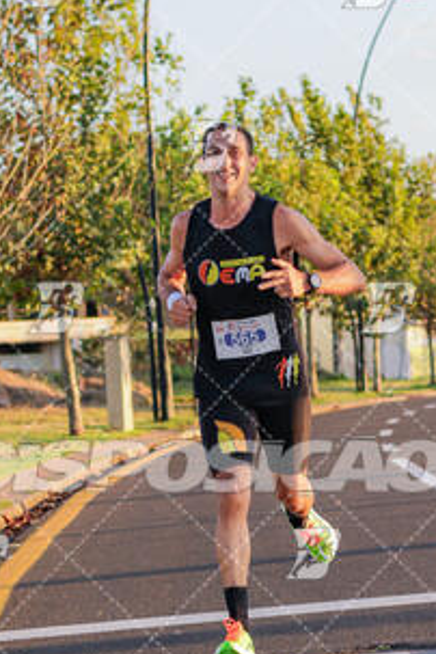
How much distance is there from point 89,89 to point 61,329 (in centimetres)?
419

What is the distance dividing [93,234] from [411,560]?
54.0 feet

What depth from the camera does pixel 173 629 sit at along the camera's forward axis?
7.01 meters

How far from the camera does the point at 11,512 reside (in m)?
12.5

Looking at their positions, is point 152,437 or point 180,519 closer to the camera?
point 180,519

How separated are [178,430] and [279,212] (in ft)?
61.9

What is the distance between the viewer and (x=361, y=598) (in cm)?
750

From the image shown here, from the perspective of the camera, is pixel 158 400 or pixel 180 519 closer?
pixel 180 519

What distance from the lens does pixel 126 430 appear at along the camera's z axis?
24.5 metres

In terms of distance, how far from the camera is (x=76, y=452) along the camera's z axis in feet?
65.6

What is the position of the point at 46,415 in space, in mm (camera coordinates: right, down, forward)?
(-3696, 1906, 31001)

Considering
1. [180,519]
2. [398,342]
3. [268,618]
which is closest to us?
[268,618]

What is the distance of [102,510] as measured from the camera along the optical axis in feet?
42.5

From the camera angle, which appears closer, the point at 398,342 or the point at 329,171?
the point at 329,171

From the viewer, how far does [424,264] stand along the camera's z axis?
50.7m

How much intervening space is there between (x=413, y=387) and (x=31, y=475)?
1368 inches

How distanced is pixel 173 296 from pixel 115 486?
31.0ft

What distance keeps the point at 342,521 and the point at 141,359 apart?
4132 centimetres

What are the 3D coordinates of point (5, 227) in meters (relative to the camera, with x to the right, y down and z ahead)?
(-2.85, -1.33, 19.35)

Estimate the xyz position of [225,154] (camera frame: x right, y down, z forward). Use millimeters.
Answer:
(31, -712, 5961)

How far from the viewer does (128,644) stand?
22.0 ft

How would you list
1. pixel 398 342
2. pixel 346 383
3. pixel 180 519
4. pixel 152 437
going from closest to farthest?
pixel 180 519, pixel 152 437, pixel 346 383, pixel 398 342

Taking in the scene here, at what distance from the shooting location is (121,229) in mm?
24854
